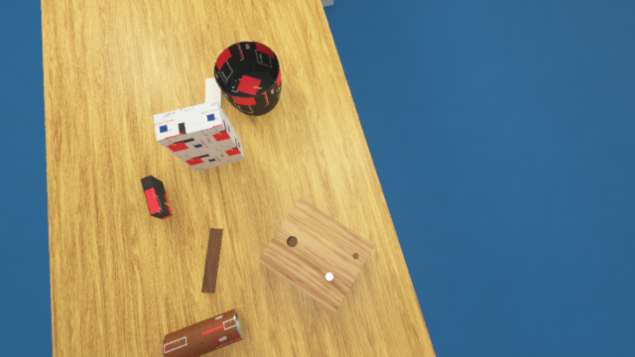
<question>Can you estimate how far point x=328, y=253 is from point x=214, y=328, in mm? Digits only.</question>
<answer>228</answer>
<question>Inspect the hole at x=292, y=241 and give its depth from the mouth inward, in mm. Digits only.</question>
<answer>31</answer>
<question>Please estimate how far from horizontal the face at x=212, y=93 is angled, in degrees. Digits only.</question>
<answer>0</answer>
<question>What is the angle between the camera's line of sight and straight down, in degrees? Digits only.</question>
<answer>16</answer>
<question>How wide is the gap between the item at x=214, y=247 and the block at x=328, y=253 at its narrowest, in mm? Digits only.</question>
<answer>88</answer>
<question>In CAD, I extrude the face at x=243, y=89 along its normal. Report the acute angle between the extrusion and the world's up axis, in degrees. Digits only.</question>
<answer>0</answer>
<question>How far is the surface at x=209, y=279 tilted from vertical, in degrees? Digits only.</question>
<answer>89</answer>
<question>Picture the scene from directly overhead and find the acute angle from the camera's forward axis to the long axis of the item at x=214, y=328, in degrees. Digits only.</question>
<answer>71</answer>
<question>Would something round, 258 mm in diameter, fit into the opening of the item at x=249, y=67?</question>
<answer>Nope.</answer>
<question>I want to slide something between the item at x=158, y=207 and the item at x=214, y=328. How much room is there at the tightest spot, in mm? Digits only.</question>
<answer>207</answer>
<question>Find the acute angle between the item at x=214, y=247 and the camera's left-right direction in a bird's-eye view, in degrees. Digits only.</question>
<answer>87</answer>
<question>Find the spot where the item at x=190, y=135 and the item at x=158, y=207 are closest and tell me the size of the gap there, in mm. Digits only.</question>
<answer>69</answer>
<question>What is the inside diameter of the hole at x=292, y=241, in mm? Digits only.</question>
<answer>19</answer>
